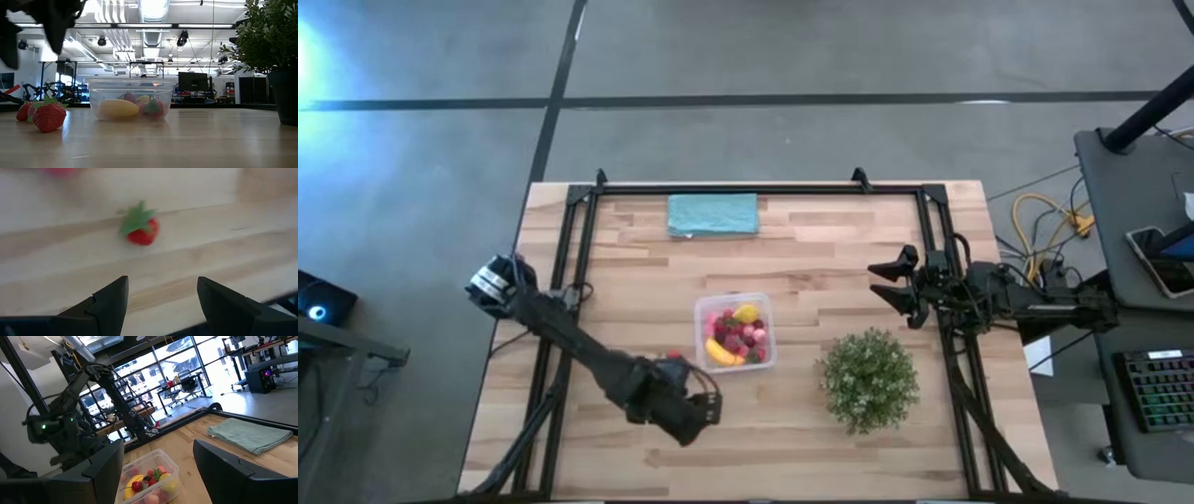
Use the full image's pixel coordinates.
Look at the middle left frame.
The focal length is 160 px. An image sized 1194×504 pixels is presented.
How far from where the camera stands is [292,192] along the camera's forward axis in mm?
247

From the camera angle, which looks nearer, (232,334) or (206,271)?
(232,334)

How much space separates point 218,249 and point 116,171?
0.172m

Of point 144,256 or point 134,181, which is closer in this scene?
point 134,181

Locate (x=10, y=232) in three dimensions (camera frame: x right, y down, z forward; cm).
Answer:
(-12.0, -1.7, 13.9)

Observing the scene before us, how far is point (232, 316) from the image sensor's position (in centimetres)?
6.9

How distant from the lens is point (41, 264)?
0.158 meters

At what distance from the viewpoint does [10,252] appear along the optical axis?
0.145 m

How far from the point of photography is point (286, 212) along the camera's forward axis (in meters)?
0.260

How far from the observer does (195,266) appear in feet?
0.768

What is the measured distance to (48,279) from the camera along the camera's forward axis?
0.167 m

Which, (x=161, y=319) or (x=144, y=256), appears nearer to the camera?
(x=144, y=256)

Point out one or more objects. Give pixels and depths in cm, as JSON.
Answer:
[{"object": "green leaf", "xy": [133, 222], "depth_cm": 16.8}]

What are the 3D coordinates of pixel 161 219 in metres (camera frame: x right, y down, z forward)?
(0.014, -0.036, 0.182)

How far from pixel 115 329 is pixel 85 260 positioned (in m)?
0.113

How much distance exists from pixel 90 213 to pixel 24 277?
92mm

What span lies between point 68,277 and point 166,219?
12.6 centimetres

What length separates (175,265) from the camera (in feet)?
0.722
